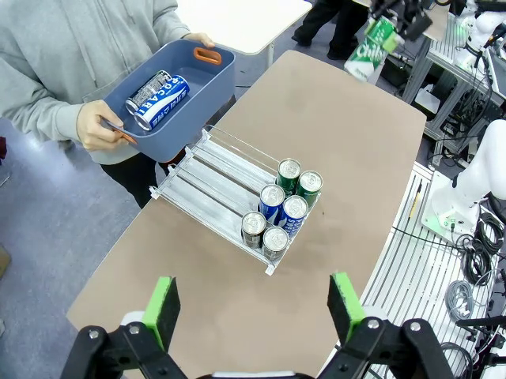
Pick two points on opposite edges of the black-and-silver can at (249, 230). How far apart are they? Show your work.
True span ≈ 4.7 cm
Edges: (241, 230), (264, 230)
Span in pixels = 264 − 241 = 23 px
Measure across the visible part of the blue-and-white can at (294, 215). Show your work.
True span ≈ 4.7 cm
Edges: (282, 210), (303, 220)
Span in pixels = √((303 − 282)² + (220 − 210)²) = 23 px
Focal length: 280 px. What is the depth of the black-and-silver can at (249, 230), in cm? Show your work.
Depth = focal length × true span ÷ span in pixels = 280 × 4.7 ÷ 23 = 57.2 cm
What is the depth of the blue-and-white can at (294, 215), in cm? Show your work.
Depth = focal length × true span ÷ span in pixels = 280 × 4.7 ÷ 23 = 57.2 cm
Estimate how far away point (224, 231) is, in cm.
69.6
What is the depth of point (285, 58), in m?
1.006
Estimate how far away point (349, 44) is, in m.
2.130
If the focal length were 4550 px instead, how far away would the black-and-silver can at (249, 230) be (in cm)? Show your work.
Depth = focal length × true span ÷ span in pixels = 4550 × 4.7 ÷ 23 = 929.8 cm
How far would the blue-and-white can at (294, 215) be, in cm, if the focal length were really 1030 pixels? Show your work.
Depth = focal length × true span ÷ span in pixels = 1030 × 4.7 ÷ 23 = 210.5 cm
